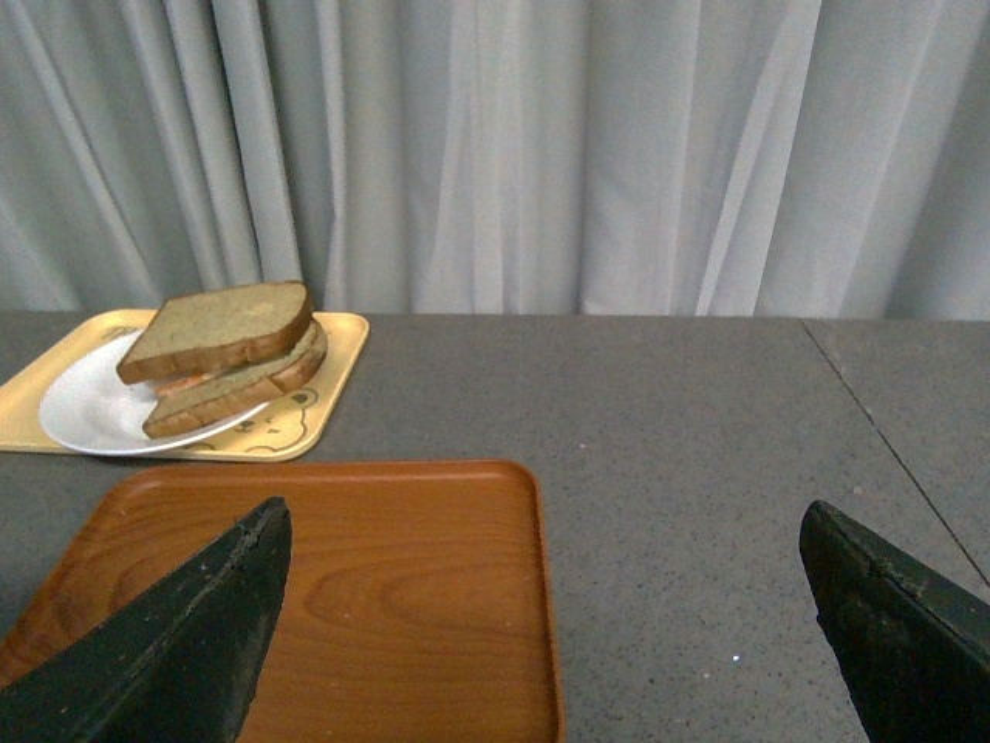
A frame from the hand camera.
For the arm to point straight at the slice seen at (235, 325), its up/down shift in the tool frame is 14 centimetres down.
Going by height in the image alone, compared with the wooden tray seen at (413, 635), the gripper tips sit higher.
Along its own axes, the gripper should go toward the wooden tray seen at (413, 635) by 5 centimetres to the left and 23 centimetres down.
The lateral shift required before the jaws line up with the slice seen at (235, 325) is 22 centimetres to the left.
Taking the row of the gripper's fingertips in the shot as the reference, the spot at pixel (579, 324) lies above it.
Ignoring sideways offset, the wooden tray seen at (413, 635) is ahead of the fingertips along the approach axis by 15 centimetres.
